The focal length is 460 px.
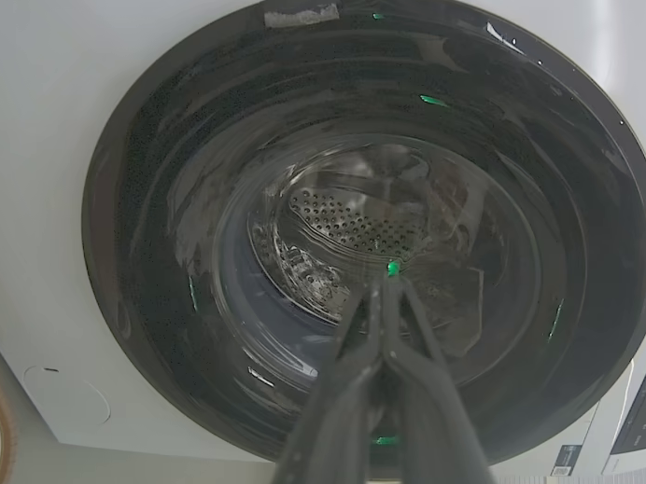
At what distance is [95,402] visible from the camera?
593mm

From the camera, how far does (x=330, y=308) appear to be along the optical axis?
52.6 centimetres

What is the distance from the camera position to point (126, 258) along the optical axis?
431 mm

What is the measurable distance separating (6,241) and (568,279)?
0.539 m

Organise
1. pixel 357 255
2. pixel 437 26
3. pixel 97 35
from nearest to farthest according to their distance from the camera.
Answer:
pixel 437 26 < pixel 97 35 < pixel 357 255

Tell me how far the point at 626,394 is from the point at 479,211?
31.1cm

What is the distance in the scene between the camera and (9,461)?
0.454m

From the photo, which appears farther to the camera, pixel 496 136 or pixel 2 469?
pixel 2 469

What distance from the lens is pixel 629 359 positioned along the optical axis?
379 mm

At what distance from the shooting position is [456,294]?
46.5 cm

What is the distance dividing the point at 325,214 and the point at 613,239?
263 mm

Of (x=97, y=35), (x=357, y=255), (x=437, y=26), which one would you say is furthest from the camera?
(x=357, y=255)

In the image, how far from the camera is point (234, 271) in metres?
0.474

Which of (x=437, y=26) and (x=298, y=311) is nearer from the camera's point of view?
(x=437, y=26)

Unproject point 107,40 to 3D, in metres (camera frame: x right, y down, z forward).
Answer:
(-0.159, -0.151, 0.373)

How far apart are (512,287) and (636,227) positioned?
12.1cm

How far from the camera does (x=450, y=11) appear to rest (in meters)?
0.298

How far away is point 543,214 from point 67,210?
1.396 feet

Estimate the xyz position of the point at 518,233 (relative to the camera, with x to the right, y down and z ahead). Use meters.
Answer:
(0.169, -0.008, 0.378)

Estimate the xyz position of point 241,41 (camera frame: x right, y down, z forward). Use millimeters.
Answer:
(-53, -133, 320)

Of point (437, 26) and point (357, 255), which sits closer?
point (437, 26)

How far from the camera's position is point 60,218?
0.466 m

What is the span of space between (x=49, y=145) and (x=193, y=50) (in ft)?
0.583
